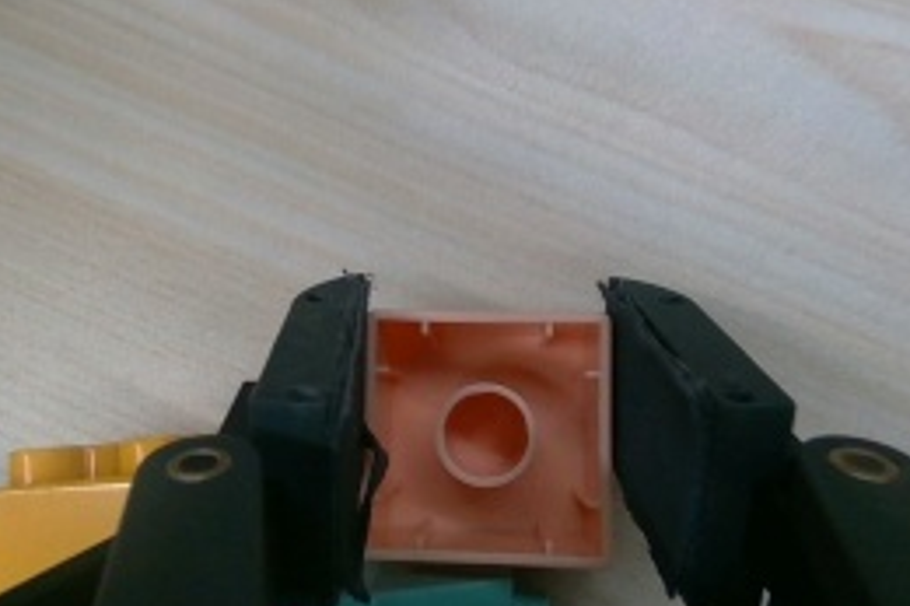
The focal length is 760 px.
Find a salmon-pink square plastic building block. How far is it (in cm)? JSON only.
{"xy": [488, 383], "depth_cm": 9.3}
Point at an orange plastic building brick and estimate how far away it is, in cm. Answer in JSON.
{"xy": [33, 523], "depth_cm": 8.6}
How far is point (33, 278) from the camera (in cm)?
13.5
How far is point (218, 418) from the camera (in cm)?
12.7
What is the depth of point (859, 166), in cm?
12.1
